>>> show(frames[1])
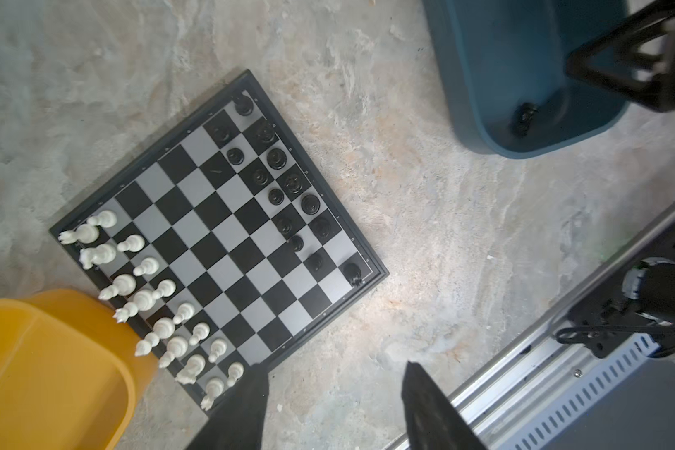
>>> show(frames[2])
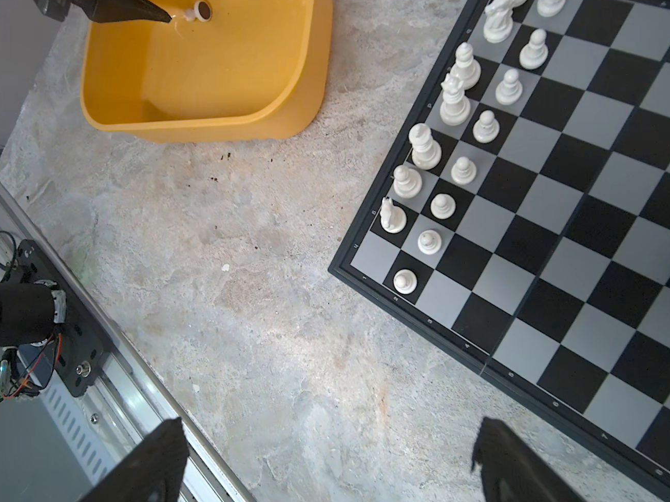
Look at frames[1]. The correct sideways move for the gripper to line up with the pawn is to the left.
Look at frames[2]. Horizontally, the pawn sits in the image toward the right.
